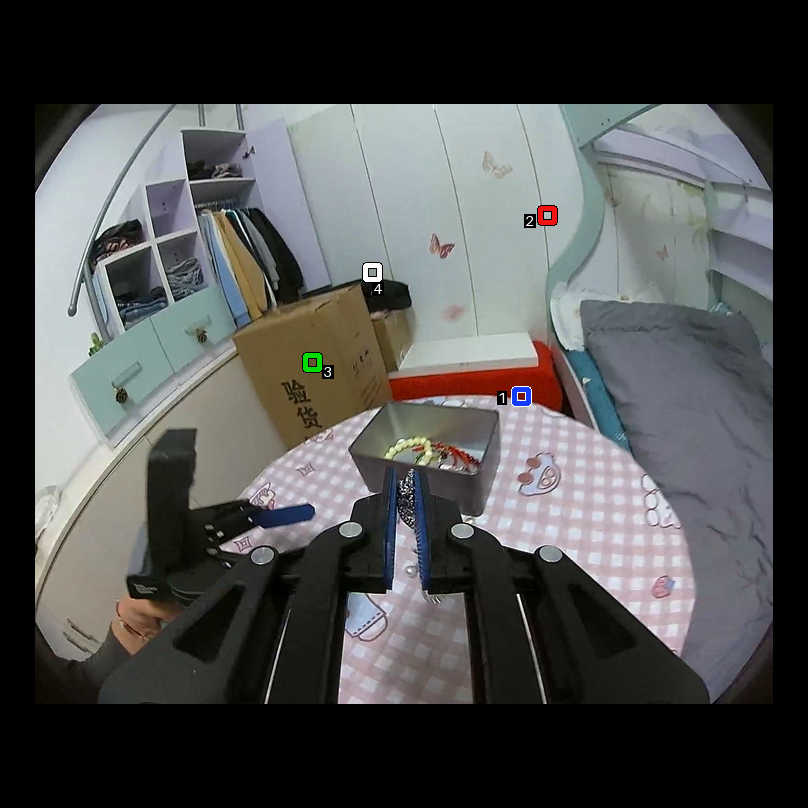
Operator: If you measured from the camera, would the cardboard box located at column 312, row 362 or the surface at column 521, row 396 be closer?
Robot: the cardboard box located at column 312, row 362
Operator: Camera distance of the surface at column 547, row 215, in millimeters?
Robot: ~976 millimeters
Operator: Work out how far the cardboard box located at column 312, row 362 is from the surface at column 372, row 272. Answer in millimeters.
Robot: ~735 millimeters
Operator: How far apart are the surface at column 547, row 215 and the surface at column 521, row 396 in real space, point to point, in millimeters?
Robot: ~873 millimeters
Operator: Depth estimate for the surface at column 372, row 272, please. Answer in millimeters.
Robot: ~1365 millimeters
